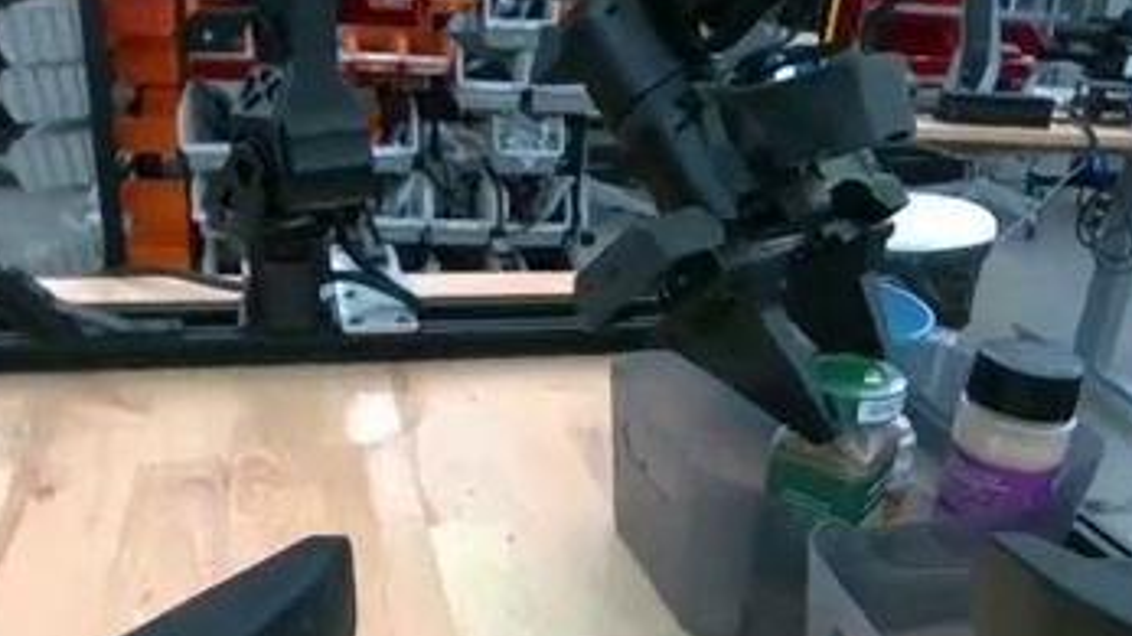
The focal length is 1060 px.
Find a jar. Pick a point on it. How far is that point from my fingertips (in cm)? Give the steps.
Where the fingertips would meet: at (659, 572), depth ≈ 10.9 cm
Jar: at (1012, 425), depth ≈ 43.8 cm
Forward = object depth − fingertip depth = 43.8 − 10.9 = 32.9 cm
Right of the fingertips ≈ 18.0 cm
Down from the fingertips ≈ -0.5 cm
Distance = √(forward² + right² + down²) = √(32.9² + 18.0² + (-0.5)²) = 37.5 cm
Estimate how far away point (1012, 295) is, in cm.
363.1
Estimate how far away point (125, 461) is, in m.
0.548
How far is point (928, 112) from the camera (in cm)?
246.2
